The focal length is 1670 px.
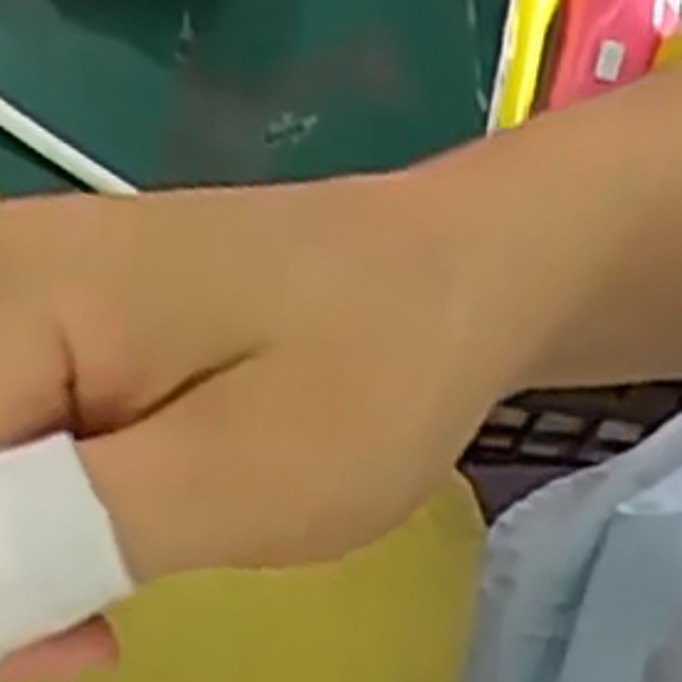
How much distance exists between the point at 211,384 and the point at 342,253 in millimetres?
27

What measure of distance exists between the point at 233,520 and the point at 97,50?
9.38 inches

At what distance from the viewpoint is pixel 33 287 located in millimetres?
200

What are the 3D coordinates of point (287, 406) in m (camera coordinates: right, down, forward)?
(-0.007, 0.008, 0.203)

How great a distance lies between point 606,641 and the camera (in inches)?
18.30

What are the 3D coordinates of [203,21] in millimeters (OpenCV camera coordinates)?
(-35, -80, 420)

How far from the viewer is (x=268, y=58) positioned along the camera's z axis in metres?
0.419

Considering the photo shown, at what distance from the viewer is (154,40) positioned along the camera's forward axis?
419 millimetres

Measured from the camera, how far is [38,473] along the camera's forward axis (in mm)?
193

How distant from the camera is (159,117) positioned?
1.338ft

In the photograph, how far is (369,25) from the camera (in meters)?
0.424

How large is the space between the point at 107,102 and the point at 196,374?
21.6 cm

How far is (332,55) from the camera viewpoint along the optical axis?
16.57 inches

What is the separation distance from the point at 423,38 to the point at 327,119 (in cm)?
3.4

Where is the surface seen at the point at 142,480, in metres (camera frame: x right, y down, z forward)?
(-0.023, 0.016, 0.196)

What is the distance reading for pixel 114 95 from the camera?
0.409 m

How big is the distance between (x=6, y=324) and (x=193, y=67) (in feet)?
0.747
